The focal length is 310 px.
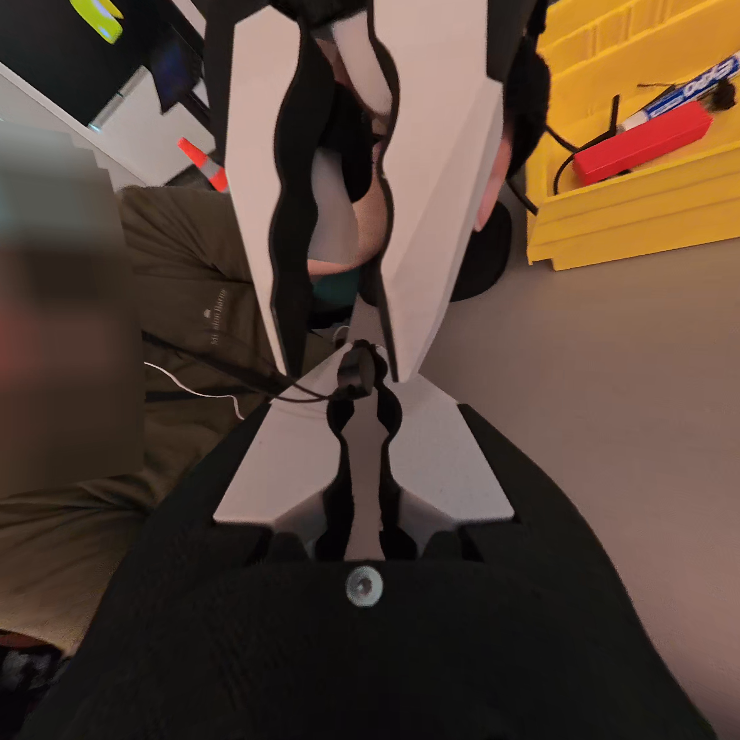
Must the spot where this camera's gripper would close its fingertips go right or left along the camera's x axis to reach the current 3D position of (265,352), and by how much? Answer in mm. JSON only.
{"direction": "left", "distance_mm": 141}

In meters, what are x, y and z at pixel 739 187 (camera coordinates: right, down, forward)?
(0.221, -0.110, 0.186)

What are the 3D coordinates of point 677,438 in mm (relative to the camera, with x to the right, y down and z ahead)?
(209, 46, 211)

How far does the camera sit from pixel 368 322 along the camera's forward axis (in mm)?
394

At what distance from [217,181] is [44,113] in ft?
10.613

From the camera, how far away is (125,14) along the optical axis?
3.673ft

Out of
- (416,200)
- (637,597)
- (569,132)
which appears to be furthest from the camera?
(569,132)

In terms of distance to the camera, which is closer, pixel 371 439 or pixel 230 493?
pixel 230 493

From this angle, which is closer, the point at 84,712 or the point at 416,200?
the point at 84,712

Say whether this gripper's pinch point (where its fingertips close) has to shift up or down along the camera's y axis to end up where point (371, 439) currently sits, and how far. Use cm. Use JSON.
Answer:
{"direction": "down", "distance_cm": 8.8}

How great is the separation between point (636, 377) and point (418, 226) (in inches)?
10.08

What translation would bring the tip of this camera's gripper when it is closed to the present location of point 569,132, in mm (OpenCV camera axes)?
(215, -241, 179)

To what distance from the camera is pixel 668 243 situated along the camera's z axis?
0.240 m

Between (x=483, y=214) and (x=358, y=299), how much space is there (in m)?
0.330

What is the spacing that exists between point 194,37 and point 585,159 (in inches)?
25.80

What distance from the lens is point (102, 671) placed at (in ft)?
0.147

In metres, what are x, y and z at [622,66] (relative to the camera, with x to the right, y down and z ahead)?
(0.234, -0.282, 0.288)

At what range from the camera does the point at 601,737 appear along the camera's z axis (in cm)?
3.7

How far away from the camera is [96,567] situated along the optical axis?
0.857 feet

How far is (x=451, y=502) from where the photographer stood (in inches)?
2.63

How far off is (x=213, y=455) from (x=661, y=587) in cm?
27.2

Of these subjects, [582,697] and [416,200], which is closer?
[582,697]

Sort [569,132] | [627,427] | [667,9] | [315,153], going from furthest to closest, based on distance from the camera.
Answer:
[569,132], [667,9], [627,427], [315,153]

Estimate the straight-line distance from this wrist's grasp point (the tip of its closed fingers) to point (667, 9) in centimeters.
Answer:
38.7

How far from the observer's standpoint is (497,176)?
0.092 meters

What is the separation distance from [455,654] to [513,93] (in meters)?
0.116

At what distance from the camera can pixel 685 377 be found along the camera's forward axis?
8.62 inches
